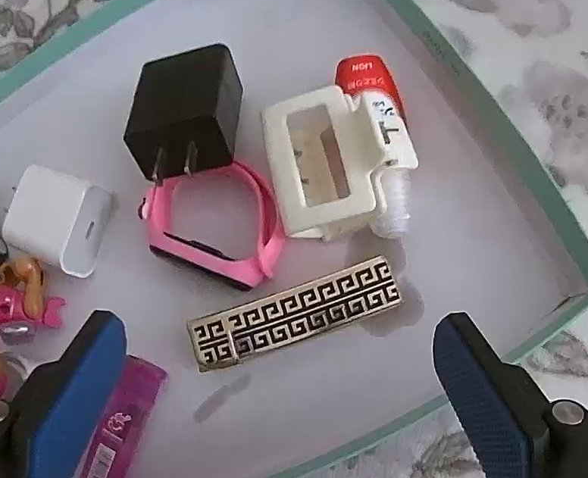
Input: What's the depth of the cream hair clip at <328, 163> in this frame?
[1] 169 mm [2] 103 mm [3] 279 mm
Output: 1
Input: distance camera the pink watch at <213, 230>
[1] 280 mm [2] 198 mm [3] 99 mm [4] 140 mm
Output: 2
Input: What's the depth of the pink lighter at <114, 435> in this frame?
[1] 625 mm [2] 174 mm [3] 330 mm [4] 1184 mm
Output: 2
Input: Now find how far the teal-rimmed white tray at <469, 153> is from the black charger at <184, 109>.
[1] 247 mm [2] 119 mm
Output: 2
Input: Work out how far the gold patterned lighter at <297, 310> is from the camera's viewpoint.
[1] 169 mm [2] 120 mm
Output: 1
Input: Please identify which of point <302, 76> and the black charger at <184, 109> is nearest the camera.
[1] the black charger at <184, 109> [2] point <302, 76>
Output: 1
